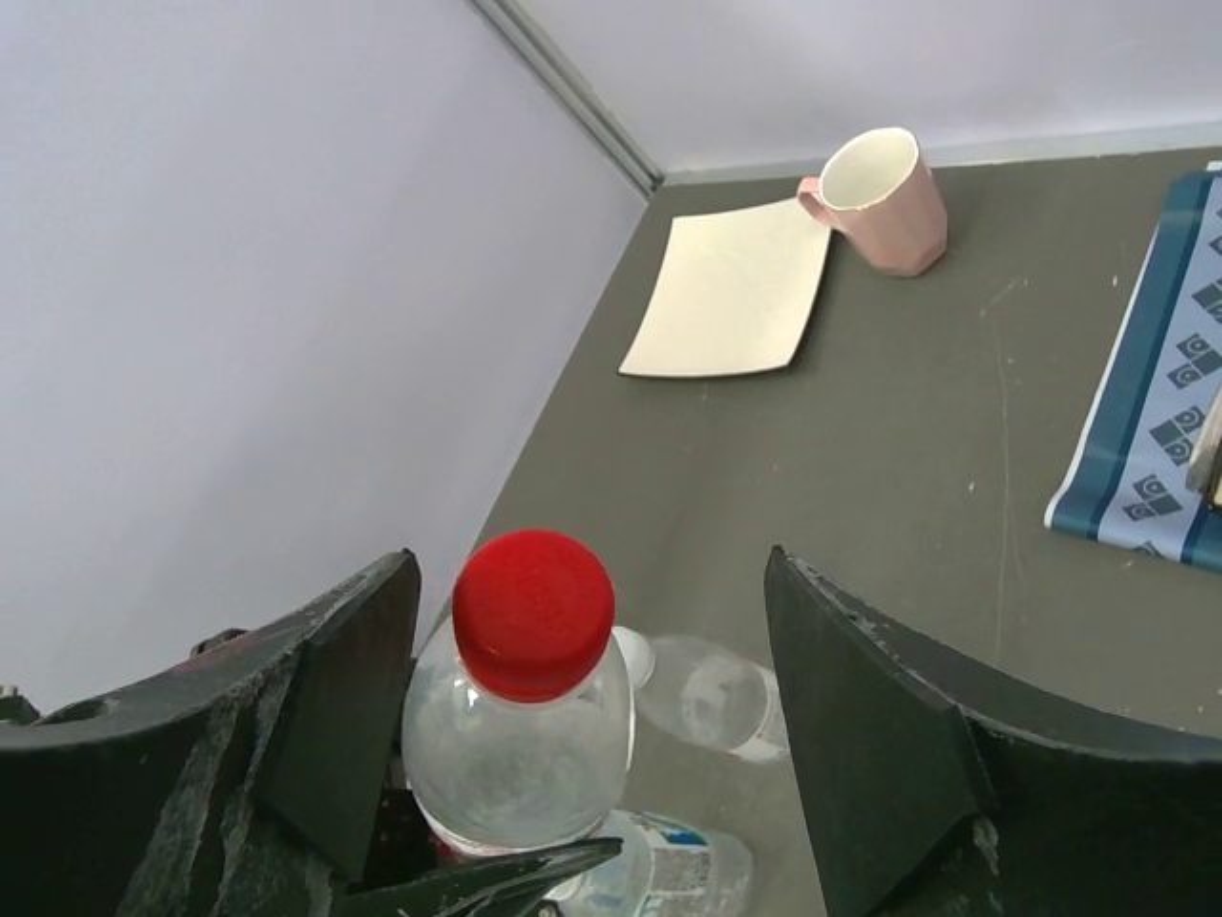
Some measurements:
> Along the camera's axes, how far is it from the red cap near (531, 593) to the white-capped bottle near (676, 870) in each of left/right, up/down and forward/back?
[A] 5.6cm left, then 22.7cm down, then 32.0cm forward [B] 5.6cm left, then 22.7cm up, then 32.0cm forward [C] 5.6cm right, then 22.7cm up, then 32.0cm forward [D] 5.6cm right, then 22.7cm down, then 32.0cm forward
D
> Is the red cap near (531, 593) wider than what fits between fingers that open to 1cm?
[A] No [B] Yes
B
